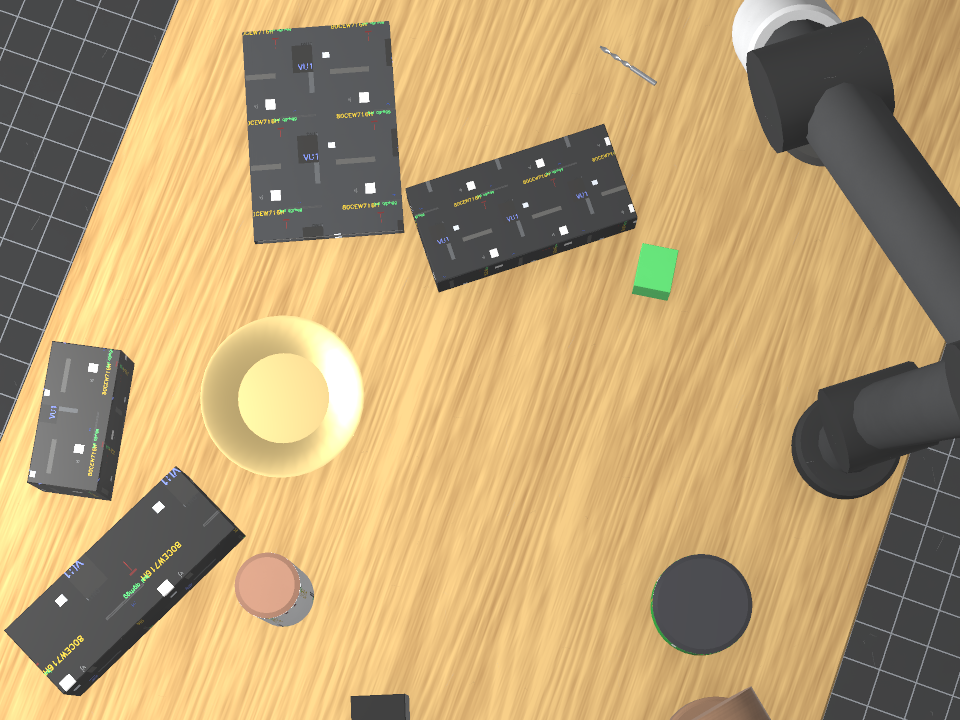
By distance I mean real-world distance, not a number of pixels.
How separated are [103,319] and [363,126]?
289 mm

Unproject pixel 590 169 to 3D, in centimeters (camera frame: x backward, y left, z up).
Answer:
(-185.6, -9.7, 16.7)

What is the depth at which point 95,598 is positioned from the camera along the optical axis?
1.764 metres

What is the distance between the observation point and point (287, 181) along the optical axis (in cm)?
188.8

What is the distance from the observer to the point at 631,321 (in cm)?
187.4

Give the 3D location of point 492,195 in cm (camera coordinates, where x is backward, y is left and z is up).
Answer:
(-185.3, -1.1, 14.4)

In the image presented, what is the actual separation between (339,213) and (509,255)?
6.33 inches

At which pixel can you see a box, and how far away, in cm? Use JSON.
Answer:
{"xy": [521, 207], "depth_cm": 185.1}

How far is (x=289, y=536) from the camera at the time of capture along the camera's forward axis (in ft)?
6.049

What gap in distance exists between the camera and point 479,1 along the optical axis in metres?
1.929

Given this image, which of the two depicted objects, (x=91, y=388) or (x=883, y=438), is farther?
(x=91, y=388)

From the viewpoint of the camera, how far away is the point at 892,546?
248.8 cm

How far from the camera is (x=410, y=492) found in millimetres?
1849

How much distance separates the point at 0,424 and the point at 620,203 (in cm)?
99.5

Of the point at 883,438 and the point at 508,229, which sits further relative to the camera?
the point at 508,229

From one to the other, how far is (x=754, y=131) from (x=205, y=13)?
1.676 feet

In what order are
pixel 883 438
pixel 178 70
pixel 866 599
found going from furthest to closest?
1. pixel 866 599
2. pixel 178 70
3. pixel 883 438

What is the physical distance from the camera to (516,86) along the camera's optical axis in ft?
6.280
